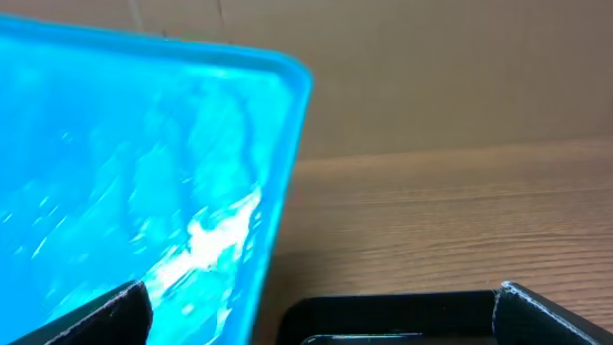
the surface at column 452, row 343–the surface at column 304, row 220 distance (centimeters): 24.0
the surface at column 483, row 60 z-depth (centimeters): 56.1
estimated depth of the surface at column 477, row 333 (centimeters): 27.2
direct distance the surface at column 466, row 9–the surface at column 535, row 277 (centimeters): 40.6
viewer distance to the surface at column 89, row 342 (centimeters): 7.3
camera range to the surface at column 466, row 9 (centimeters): 53.3
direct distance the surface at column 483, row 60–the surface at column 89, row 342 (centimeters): 62.5
